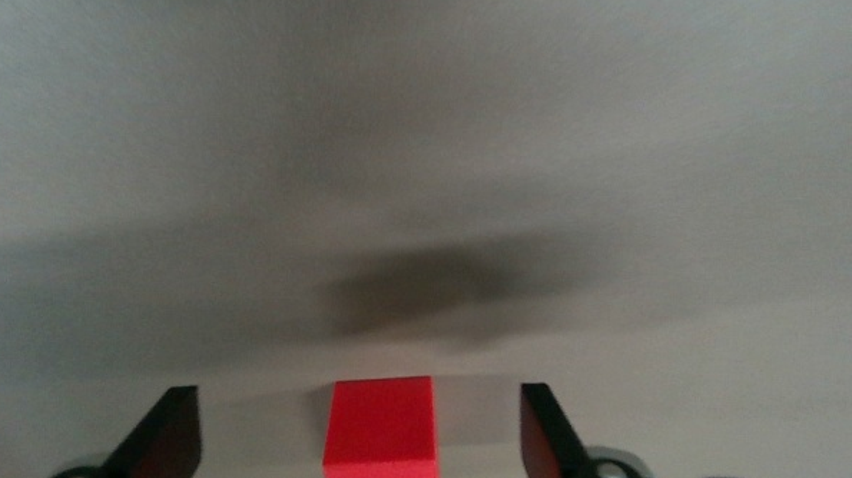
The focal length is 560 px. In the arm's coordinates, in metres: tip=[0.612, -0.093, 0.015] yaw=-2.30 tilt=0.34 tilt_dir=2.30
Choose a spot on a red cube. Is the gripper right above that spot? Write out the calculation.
Red cube: at (383, 451)
Going straight down, the gripper lands at: (368, 332)
Gap right in the picture ~ 0.006 m
Gap up in the picture ~ -0.024 m
Picture right, in the arm's axes = (cos(yaw), sin(yaw)) = (cos(-2.30), sin(-2.30)) = (-0.666, -0.746)
Picture up, in the arm's axes = (-sin(yaw), cos(yaw)) = (0.746, -0.666)
Move = gap right * picture right + gap up * picture up = 0.006 * (-0.666, -0.746) + (-0.024) * (0.746, -0.666) = (-0.022, 0.012) m
Target = tip + move = (0.612, -0.093) + (-0.022, 0.012) = (0.590, -0.081) m
Distance to move = sqrt((-0.022)**2 + 0.012**2) = 0.025 m
Lined up (within 0.02 m)? 0.025 >= 0.02, so no
